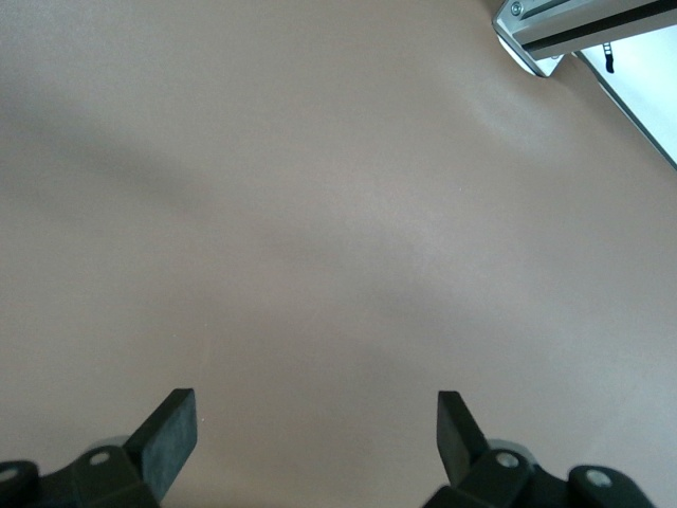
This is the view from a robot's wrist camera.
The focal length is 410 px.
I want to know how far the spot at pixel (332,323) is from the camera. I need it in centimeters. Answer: 42.0 centimeters
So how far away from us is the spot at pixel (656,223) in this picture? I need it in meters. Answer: 0.498 meters
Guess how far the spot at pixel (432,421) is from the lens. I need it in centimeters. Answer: 49.0 centimeters
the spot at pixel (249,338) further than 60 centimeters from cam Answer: no
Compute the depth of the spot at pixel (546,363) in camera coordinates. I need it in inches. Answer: 20.2 inches
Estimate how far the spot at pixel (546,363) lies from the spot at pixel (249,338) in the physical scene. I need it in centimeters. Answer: 37.0 centimeters
